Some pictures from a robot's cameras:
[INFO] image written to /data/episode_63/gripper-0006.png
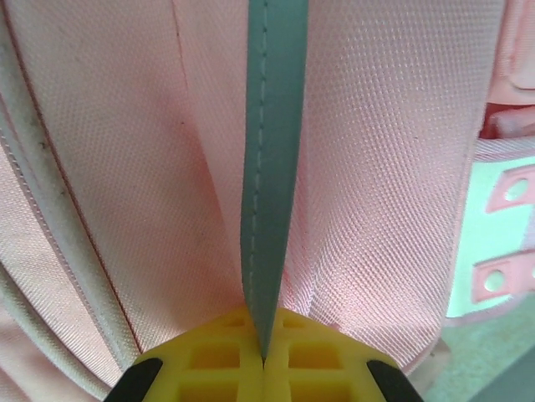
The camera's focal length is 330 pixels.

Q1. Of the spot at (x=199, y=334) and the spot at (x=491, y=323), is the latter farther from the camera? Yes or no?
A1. yes

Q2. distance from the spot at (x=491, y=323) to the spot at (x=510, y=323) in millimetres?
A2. 51

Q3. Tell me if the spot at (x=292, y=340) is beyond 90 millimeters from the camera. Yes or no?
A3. no

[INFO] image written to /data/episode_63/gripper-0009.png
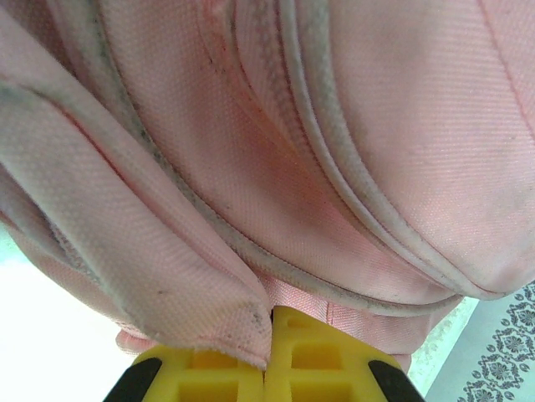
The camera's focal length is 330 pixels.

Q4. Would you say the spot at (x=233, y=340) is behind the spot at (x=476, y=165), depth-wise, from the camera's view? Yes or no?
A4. no

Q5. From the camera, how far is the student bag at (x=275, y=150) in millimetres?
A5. 89

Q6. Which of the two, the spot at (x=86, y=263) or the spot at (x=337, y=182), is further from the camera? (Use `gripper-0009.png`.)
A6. spot at (x=337, y=182)

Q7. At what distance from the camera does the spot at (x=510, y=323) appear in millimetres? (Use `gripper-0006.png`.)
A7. 519

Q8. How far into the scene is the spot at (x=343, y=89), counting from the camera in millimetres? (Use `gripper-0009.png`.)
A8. 74

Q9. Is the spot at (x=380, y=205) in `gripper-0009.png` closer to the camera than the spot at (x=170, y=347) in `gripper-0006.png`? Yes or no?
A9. no

